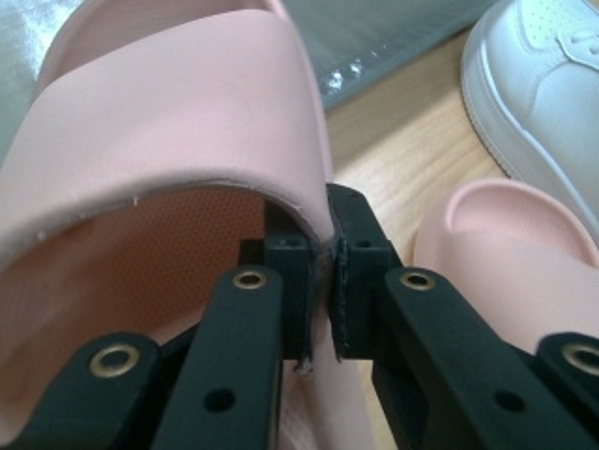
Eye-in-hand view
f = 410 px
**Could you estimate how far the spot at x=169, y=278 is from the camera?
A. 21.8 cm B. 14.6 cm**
B

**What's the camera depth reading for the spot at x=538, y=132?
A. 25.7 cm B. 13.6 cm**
A

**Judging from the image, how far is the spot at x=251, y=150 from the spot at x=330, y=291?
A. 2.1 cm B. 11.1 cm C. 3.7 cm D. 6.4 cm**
C

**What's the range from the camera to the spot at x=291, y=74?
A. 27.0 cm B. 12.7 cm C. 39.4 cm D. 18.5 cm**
B

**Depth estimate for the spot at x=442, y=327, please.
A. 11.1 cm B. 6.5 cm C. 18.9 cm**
B

